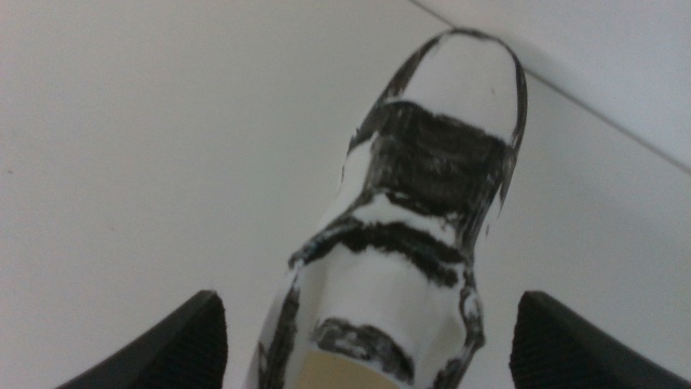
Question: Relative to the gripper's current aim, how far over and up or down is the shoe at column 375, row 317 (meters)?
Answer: 0.001 meters to the right, 0.009 meters up

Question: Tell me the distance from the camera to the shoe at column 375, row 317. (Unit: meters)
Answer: About 0.107 meters

